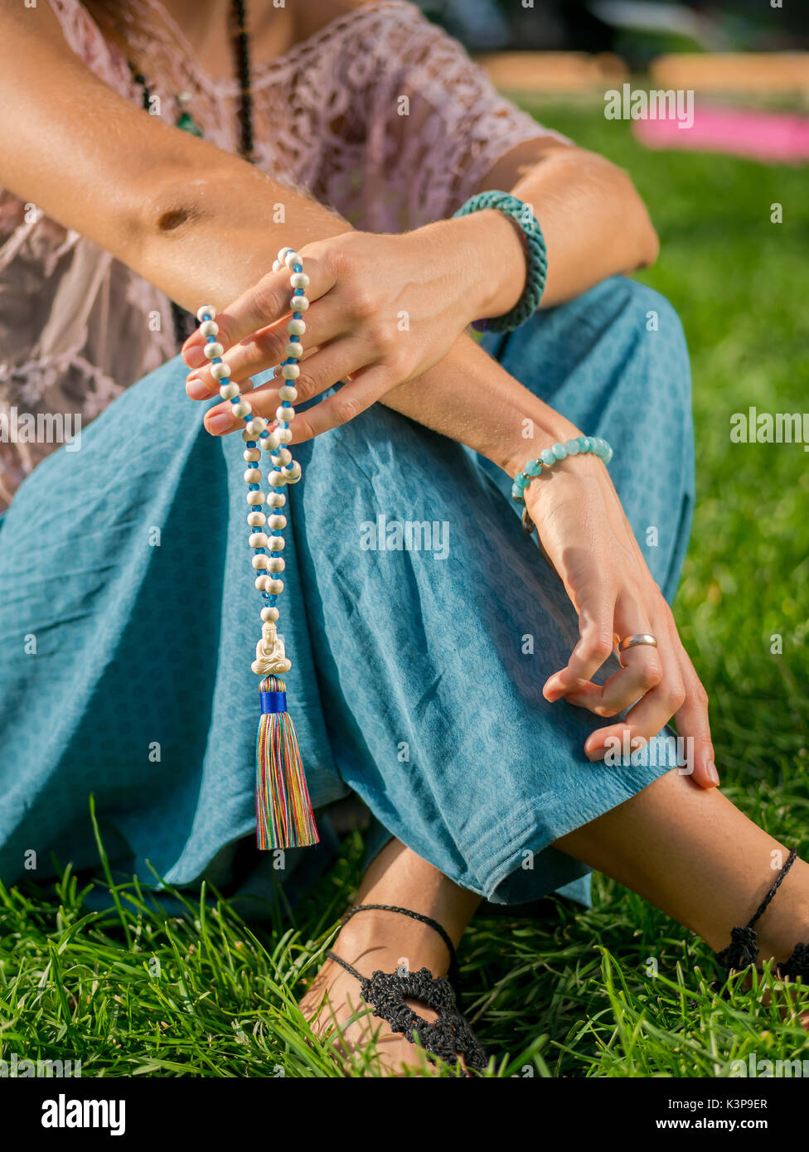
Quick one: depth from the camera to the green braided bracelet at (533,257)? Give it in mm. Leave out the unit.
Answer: 1156
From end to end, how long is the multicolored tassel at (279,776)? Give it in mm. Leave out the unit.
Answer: 102
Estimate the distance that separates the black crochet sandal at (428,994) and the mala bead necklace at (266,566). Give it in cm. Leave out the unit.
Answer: 28.1
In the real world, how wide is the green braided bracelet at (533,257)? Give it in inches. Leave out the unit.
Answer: 2.5
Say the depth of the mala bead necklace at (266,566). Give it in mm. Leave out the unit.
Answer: 1039
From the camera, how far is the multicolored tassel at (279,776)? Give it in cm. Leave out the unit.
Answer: 105.0
